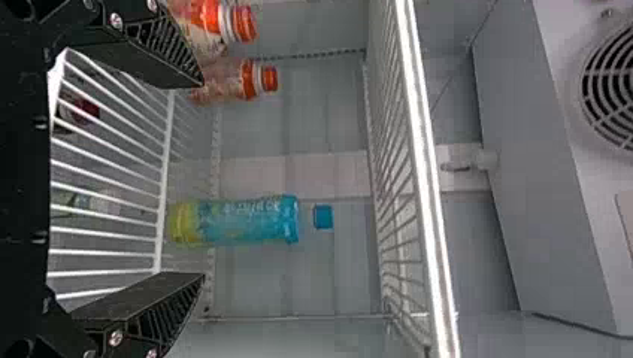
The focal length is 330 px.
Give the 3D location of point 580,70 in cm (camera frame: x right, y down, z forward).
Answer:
(29.1, -12.0, 36.1)

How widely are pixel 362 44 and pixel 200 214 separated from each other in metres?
0.41

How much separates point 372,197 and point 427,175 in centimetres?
34.2

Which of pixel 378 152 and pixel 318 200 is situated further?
pixel 318 200

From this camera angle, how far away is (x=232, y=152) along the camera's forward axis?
60.1 centimetres

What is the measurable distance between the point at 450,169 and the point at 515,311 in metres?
0.24

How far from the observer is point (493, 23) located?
514mm

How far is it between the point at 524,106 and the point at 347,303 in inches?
15.50

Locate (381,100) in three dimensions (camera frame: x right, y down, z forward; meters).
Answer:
(0.078, -0.100, 0.423)

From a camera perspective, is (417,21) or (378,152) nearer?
(378,152)

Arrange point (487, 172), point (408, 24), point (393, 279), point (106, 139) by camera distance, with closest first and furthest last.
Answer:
point (408, 24) < point (393, 279) < point (487, 172) < point (106, 139)

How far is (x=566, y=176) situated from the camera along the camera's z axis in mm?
366

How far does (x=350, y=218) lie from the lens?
1.837 ft

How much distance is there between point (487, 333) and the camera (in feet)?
1.19

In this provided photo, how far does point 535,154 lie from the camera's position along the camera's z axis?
0.42 meters

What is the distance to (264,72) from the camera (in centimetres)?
46.8

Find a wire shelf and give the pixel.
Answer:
(164, 172)

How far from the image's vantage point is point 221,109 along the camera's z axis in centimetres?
61.8
